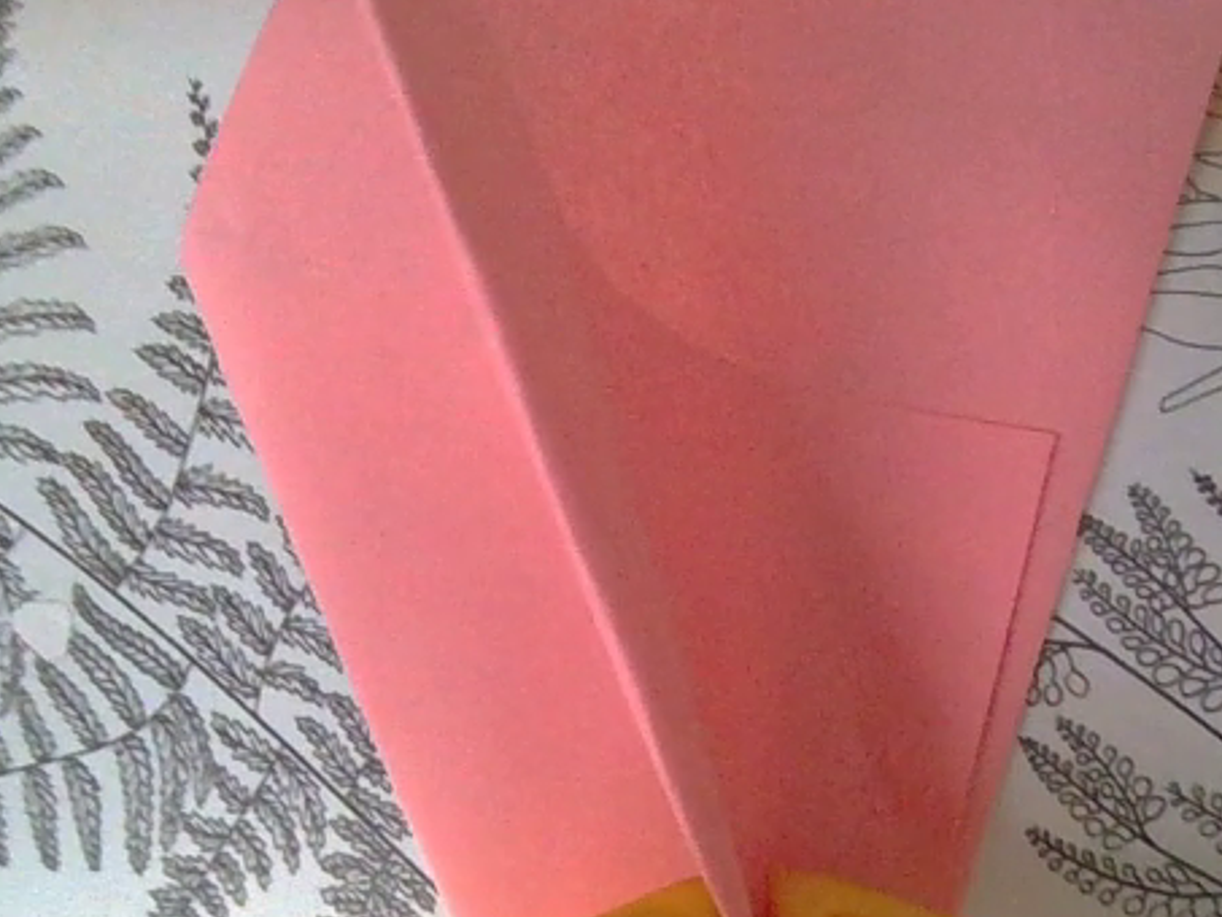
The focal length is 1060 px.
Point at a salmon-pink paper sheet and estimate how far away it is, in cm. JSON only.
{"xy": [673, 244], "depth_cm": 10.2}
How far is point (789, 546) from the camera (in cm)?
9.6
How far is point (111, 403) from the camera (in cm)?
11.2
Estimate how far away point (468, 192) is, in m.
0.105
